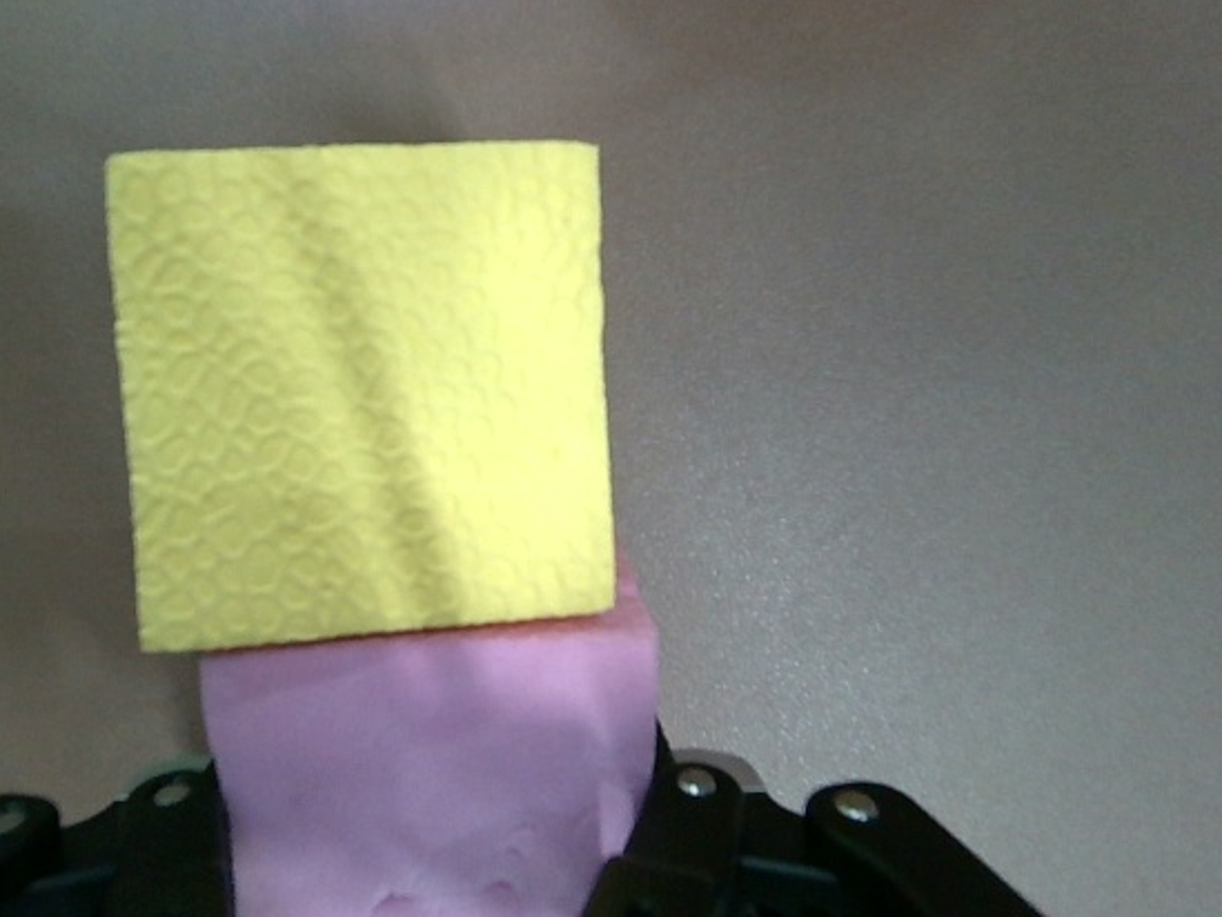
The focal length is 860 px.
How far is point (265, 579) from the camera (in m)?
0.103
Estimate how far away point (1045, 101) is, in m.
0.174
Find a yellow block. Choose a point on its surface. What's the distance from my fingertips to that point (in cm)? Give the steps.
Where the fingertips would meet: pixel (458, 699), depth ≈ 16.4 cm
Yellow block: pixel (359, 328), depth ≈ 10.3 cm
Ahead = object depth - fingertip depth = 10.3 - 16.4 = -6.1 cm
Right of the fingertips ≈ -0.8 cm
Down from the fingertips ≈ -6.7 cm
Distance = √(ahead² + right² + down²) = √((-6.1)² + (-0.8)² + (-6.7)²) = 9.1 cm
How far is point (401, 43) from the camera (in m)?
0.166
